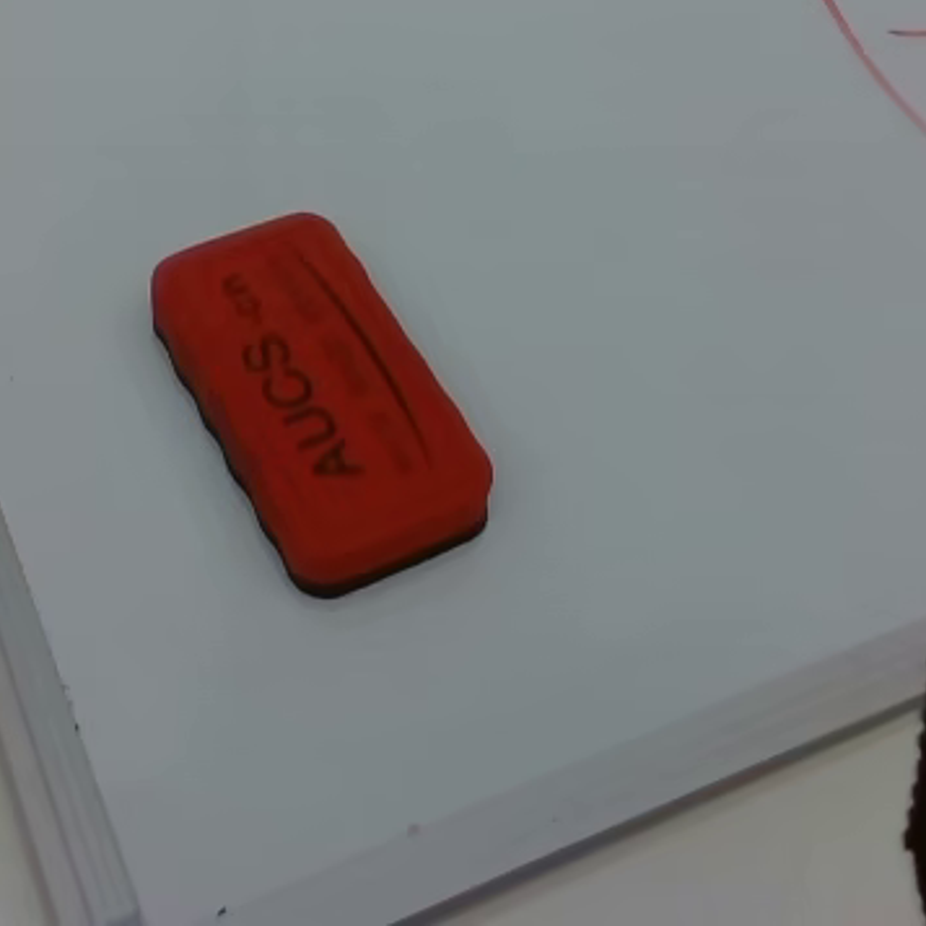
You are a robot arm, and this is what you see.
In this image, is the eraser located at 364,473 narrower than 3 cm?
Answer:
no
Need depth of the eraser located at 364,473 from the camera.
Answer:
About 404 mm.
